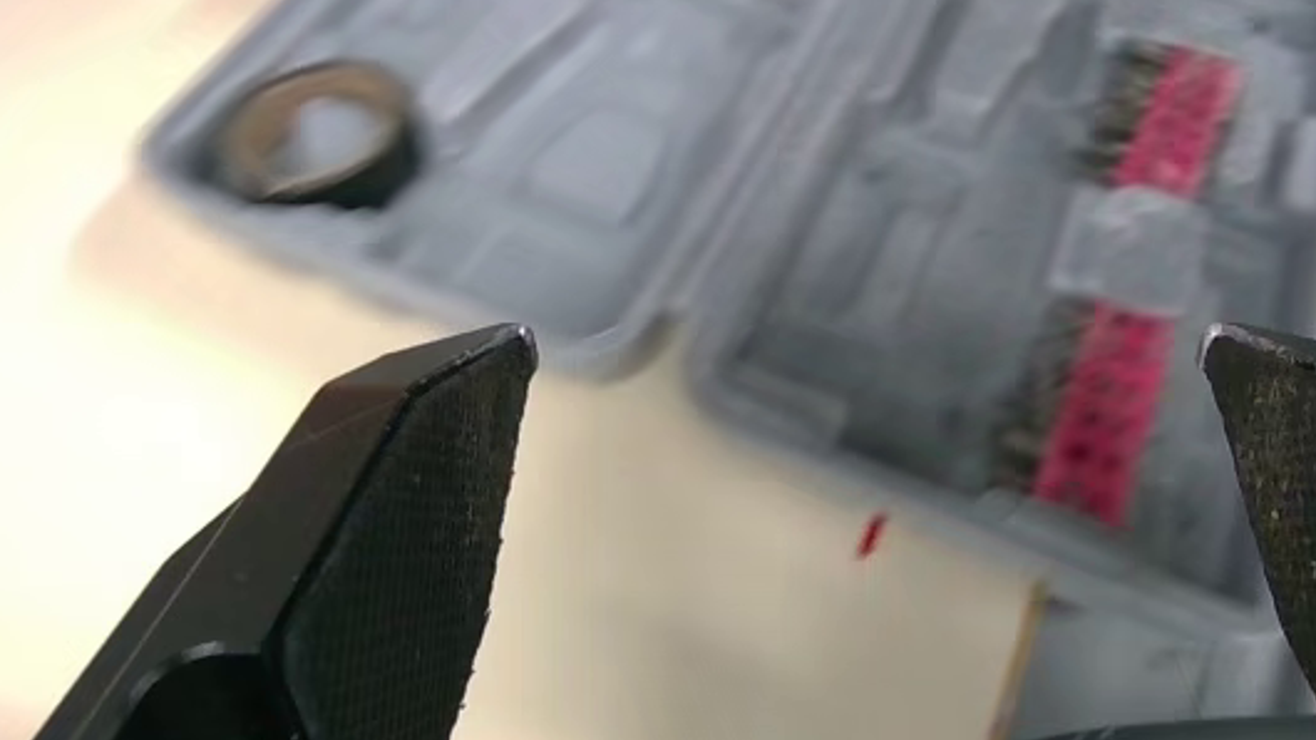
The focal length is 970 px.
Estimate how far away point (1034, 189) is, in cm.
22.7
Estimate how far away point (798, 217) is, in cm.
20.5
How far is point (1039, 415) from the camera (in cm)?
19.1
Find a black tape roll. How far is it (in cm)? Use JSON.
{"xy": [361, 182], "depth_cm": 21.1}
